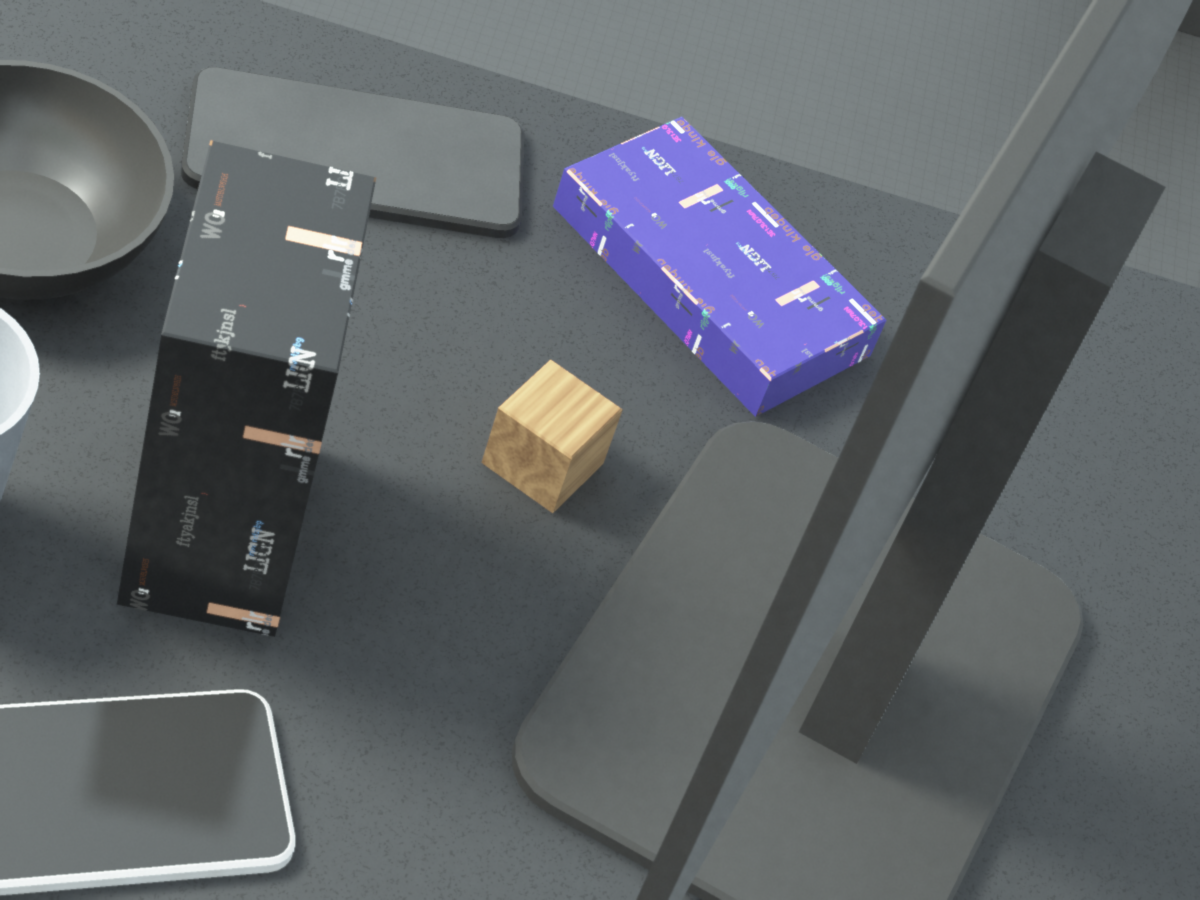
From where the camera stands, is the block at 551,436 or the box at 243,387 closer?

The box

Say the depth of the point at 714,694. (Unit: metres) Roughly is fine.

Approximately 1.09 meters

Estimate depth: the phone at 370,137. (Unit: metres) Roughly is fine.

Approximately 1.24 meters

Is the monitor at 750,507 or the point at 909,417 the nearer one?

The point at 909,417

